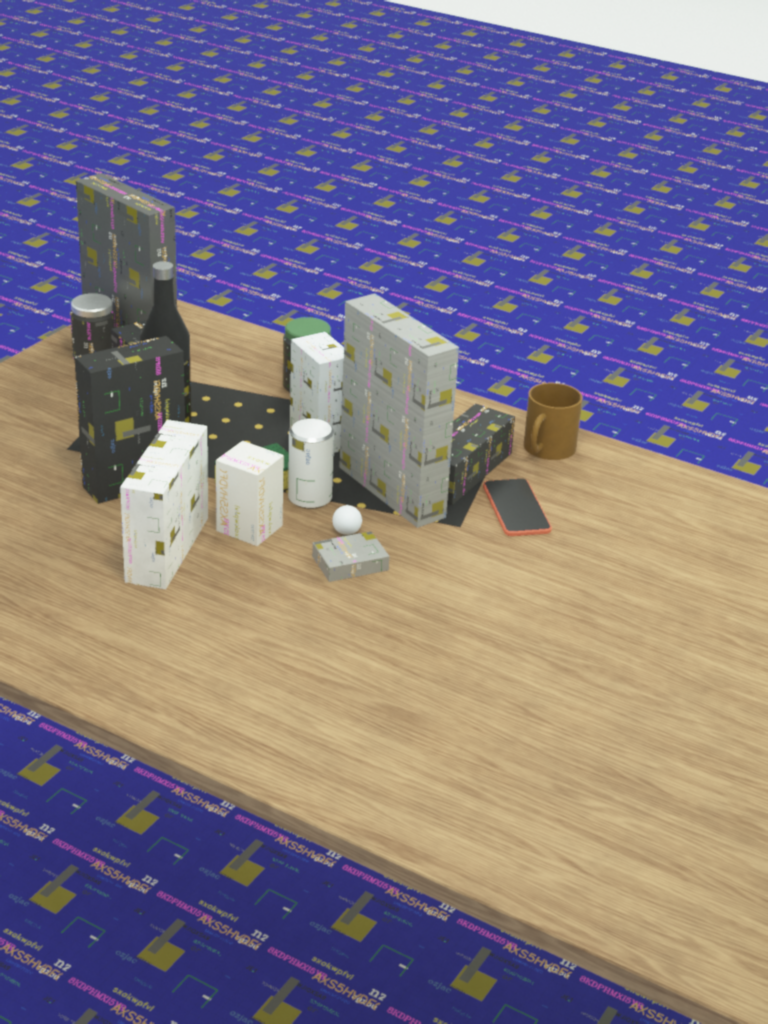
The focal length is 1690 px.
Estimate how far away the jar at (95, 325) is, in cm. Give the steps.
Physical size ≈ 7.2 cm
Edges: (71, 327), (114, 324)
Size in pixels = √((114 − 71)² + (327 − 324)²) = 43 px
Distance from the camera = focal length × physical size / size in pixels = 1690 × 7.2 / 43 = 283.0 cm
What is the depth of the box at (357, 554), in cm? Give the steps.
Physical size ≈ 9.8 cm
Edges: (316, 562), (384, 550)
Size in pixels = √((384 − 316)² + (562 − 550)²) = 69 px
Distance from the camera = focal length × physical size / size in pixels = 1690 × 9.8 / 69 = 240.0 cm
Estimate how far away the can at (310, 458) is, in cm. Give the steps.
Physical size ≈ 13.4 cm
Edges: (310, 508), (311, 419)
Size in pixels = √((311 − 310)² + (508 − 419)²) = 89 px
Distance from the camera = focal length × physical size / size in pixels = 1690 × 13.4 / 89 = 254.4 cm
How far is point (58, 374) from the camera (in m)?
2.860
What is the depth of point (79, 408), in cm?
247.9
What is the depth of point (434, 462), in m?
2.459
